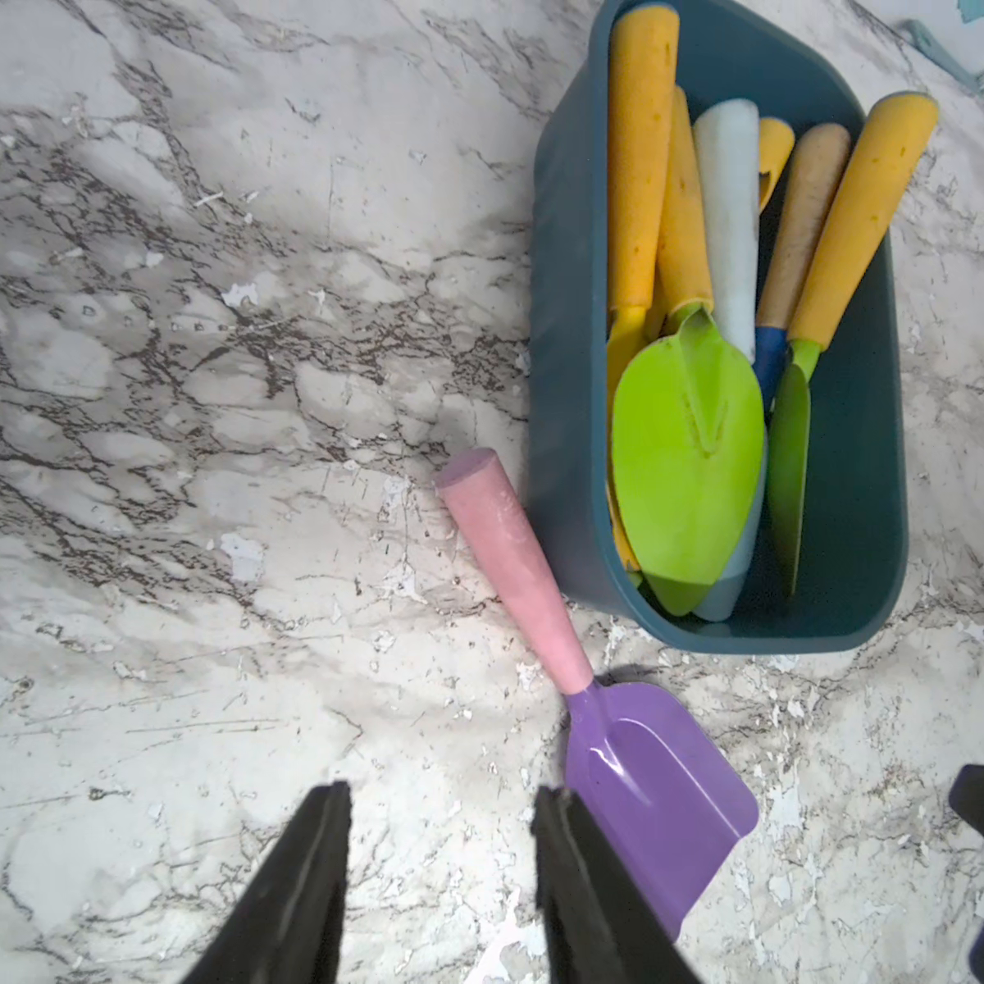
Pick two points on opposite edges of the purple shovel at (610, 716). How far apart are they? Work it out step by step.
Actual span ≈ 19.5 cm
Endpoints: (444, 468), (715, 873)
Span in pixels = √((715 − 444)² + (873 − 468)²) = 487 px
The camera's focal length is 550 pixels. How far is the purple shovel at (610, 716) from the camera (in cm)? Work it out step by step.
Distance from the camera = focal length × actual span ÷ span in pixels = 550 × 19.5 ÷ 487 = 22.0 cm
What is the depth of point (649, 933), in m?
0.062
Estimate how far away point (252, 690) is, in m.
0.192
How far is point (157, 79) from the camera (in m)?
0.200
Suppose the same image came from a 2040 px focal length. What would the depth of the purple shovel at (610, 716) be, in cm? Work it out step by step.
Distance from the camera = focal length × actual span ÷ span in pixels = 2040 × 19.5 ÷ 487 = 81.7 cm
